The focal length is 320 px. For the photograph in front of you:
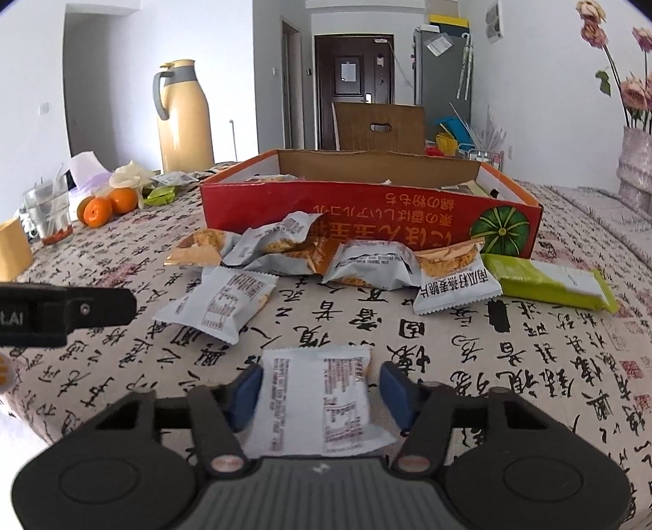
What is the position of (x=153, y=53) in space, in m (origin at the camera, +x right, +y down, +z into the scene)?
(-1.748, -2.248, 2.369)

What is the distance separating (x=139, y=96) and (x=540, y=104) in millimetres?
3516

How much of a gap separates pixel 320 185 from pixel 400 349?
15.4cm

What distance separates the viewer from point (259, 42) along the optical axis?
7.994ft

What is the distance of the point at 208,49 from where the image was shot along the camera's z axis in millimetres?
2336

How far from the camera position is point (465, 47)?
91.02 inches

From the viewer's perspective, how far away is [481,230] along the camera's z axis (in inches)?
10.06

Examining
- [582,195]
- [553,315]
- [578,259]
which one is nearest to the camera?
[553,315]

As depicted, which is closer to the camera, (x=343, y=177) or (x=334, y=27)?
(x=343, y=177)

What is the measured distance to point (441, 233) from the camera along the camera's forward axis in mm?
266

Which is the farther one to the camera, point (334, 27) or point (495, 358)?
point (334, 27)

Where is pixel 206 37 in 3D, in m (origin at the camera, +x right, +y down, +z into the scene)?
(-1.099, -2.191, 2.275)

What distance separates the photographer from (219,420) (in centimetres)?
6.8

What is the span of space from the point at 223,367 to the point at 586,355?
248mm

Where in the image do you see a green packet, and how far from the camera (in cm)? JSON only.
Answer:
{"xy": [547, 283], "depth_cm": 21.1}

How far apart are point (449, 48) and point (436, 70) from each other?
301 millimetres

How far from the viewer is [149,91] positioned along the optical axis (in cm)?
257.7

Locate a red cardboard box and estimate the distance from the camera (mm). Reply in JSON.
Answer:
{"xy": [364, 208], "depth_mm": 269}

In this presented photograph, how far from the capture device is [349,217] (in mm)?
277
